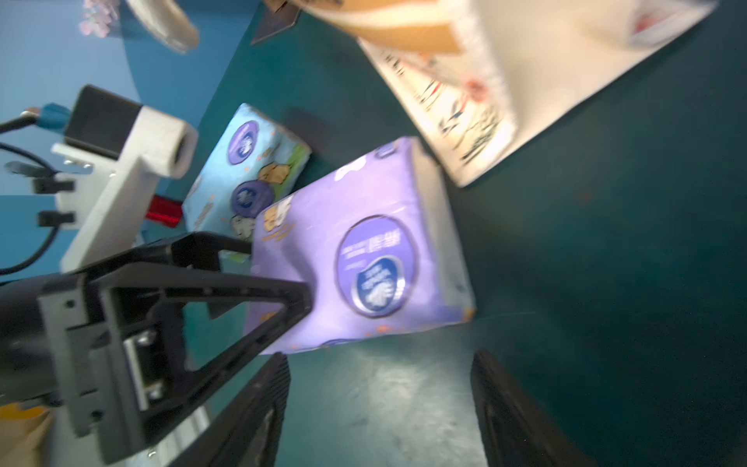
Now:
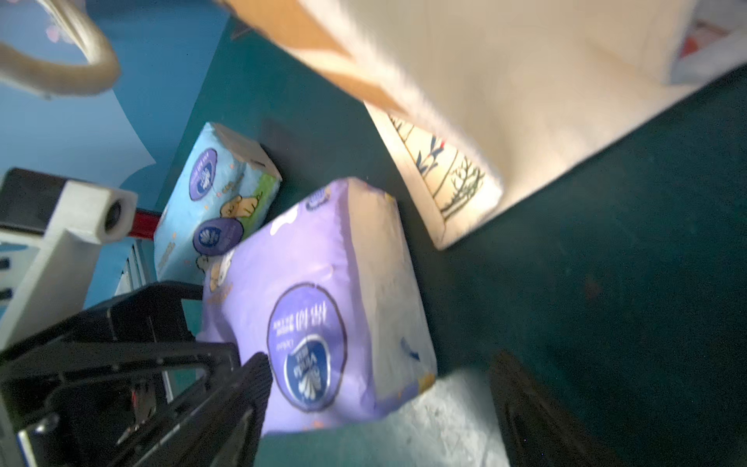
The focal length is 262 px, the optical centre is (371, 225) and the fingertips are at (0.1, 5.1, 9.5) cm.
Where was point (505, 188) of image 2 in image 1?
[519, 129]
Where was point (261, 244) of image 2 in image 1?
[325, 188]
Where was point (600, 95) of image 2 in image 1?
[584, 61]
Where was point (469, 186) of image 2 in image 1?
[486, 134]
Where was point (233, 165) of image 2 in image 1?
[274, 133]
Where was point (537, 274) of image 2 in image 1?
[543, 193]
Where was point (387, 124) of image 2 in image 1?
[411, 100]
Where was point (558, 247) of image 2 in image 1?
[557, 172]
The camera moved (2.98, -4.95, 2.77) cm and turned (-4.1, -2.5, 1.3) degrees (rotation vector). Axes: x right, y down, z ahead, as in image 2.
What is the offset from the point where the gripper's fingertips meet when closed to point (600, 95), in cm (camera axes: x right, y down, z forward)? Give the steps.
Match in image 1: (584, 61)
Lens distortion: small, but non-square pixels can throw off triangulation
Estimated depth ≈ 10.9 cm
Right of the camera ≈ 9.6 cm
Down from the camera ≈ -5.0 cm
Offset = (right, down, depth) - fingertips = (9.6, -5.0, 10.9) - (0.1, 5.1, 9.5) = (9.5, -10.1, 1.4) cm
Is that point where the fingertips would close? no
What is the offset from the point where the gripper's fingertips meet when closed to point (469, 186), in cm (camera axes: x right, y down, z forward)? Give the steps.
Match in image 1: (486, 134)
Lens distortion: small
Corrected for the turn = (486, 134) rotated by (4.1, 2.5, -1.3) degrees = (501, 107)
Shift in y = 107 - 186 = -79 px
Pixels from centre = 107 - 225 = -118 px
Depth = (focal length × move down - pixels from centre × move ahead) / shift = (262 × (-4.95) - (-118) × 2.77) / (-79) = (-1296.9 - (-326.86)) / (-79) = -970.04 / (-79) = 12.3 cm
Right of the camera = (x - centre x) × depth / focal length = (469 - 371) × 12.3 / 262 = 4.6 cm
Down from the camera = (y - centre y) × depth / focal length = (186 - 225) × 12.3 / 262 = -1.8 cm
Offset = (right, down, depth) - fingertips = (4.6, -1.8, 12.3) - (0.1, 5.1, 9.5) = (4.5, -6.9, 2.8) cm
Is that point where the fingertips would close? no
